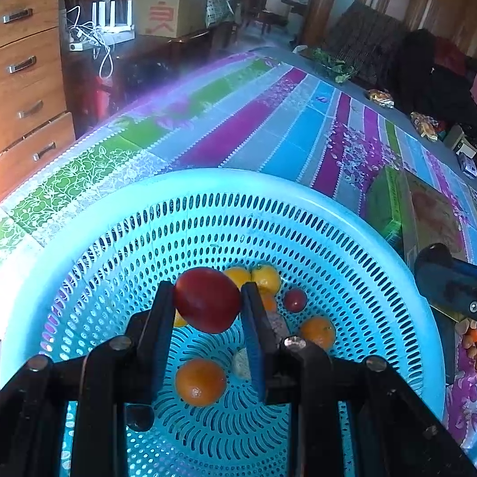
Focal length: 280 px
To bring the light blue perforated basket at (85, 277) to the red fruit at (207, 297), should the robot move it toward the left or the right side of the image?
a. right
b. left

a

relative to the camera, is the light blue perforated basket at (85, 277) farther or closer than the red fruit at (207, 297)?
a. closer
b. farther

b

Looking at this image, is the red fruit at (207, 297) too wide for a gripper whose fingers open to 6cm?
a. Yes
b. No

b

